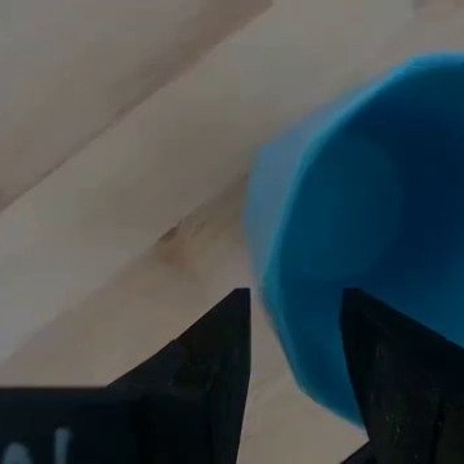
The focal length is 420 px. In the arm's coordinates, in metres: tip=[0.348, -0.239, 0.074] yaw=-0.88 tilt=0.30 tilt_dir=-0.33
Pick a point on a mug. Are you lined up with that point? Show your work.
Mug: pixel (438, 200)
Going straight down, the gripper lands at: (241, 247)
Offset right in the picture: about 0.070 m
Offset up in the picture: about 0.023 m
Picture right, in the arm's axes = (cos(yaw), sin(yaw)) = (cos(-0.88), sin(-0.88)) = (0.637, -0.771)
Picture up, in the arm's axes = (-sin(yaw), cos(yaw)) = (0.771, 0.637)
Move = offset right * picture right + offset up * picture up = 0.070 * (0.637, -0.771) + 0.023 * (0.771, 0.637) = (0.062, -0.039) m
Goal = tip + move = (0.348, -0.239) + (0.062, -0.039) = (0.410, -0.278) m
Distance to move = sqrt(0.062^2 + (-0.039)^2) = 0.073 m
Lined up (within 0.02 m)? 0.073 >= 0.02, so no
